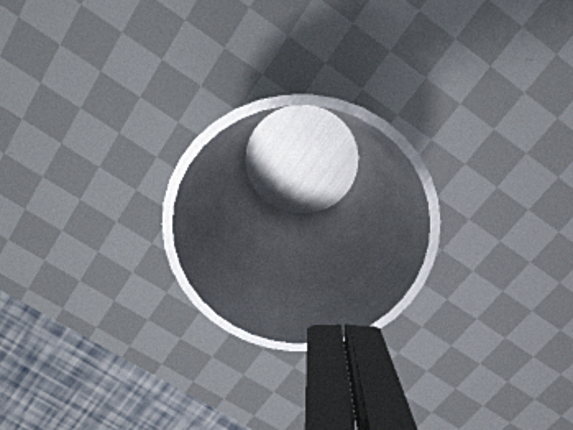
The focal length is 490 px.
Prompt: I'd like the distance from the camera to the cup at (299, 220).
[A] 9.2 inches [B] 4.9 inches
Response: A

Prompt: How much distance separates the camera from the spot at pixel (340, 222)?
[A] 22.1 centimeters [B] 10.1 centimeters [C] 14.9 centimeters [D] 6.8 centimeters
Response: A

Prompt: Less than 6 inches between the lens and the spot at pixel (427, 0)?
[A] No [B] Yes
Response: A

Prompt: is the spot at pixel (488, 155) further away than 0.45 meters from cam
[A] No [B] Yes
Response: A

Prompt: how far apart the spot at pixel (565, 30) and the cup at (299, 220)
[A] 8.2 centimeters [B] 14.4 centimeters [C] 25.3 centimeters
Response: B

